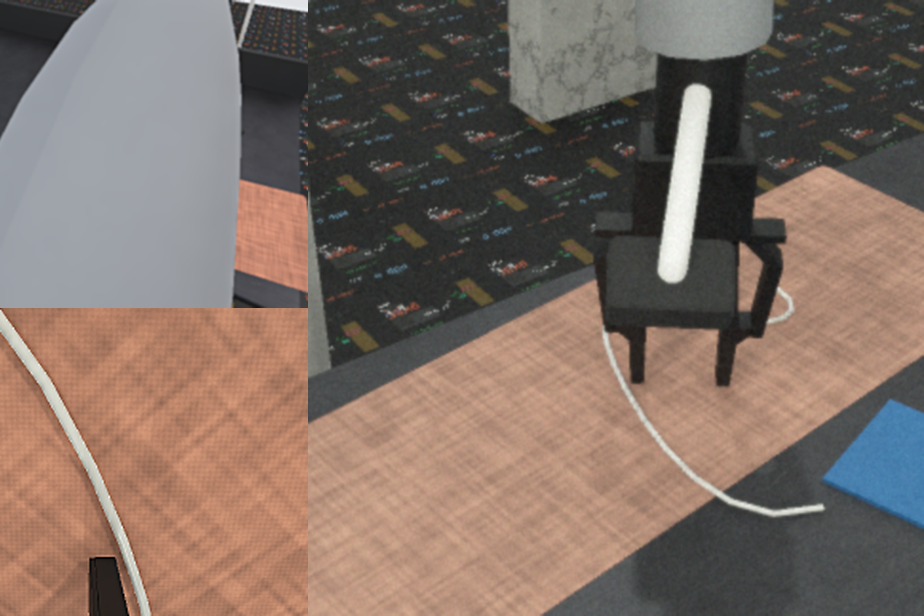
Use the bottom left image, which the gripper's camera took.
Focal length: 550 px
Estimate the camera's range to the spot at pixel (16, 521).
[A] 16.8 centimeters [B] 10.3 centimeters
A
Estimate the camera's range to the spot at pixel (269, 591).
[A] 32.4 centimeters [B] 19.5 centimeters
B
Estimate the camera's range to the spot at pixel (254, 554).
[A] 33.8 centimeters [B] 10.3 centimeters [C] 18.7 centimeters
C
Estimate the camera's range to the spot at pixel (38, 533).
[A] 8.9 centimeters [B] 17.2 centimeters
B
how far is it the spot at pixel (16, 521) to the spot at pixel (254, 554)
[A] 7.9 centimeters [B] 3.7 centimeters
A
